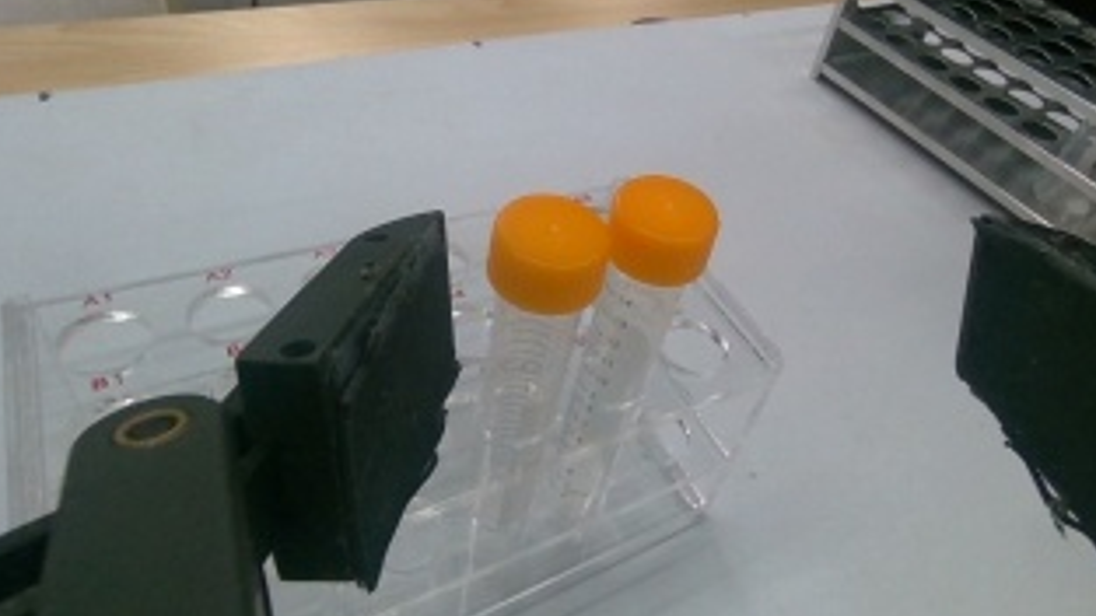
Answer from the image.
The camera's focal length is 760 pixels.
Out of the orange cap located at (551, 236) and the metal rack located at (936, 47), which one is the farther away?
the metal rack
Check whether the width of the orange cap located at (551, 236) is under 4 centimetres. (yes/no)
yes
